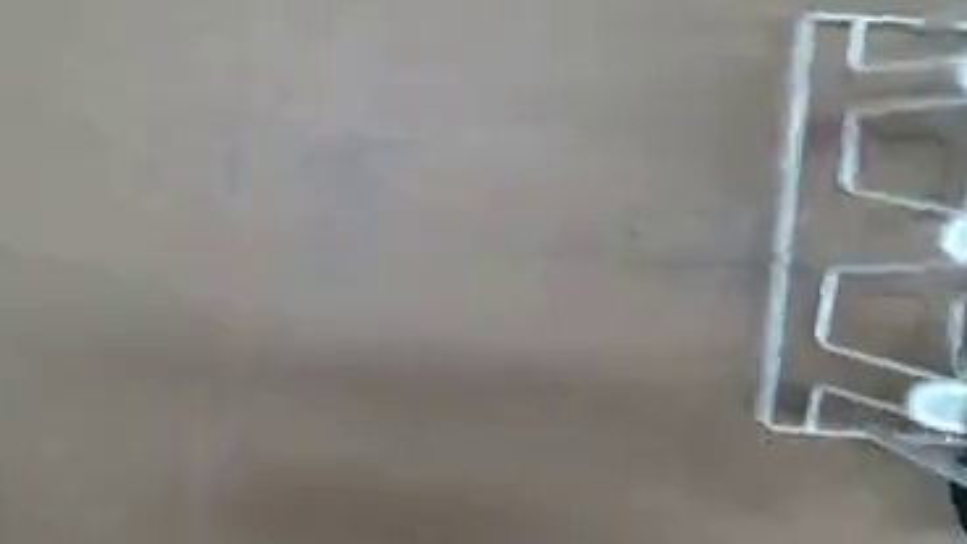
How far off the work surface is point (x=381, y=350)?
about 0.0 centimetres
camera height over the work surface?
about 56.1 centimetres
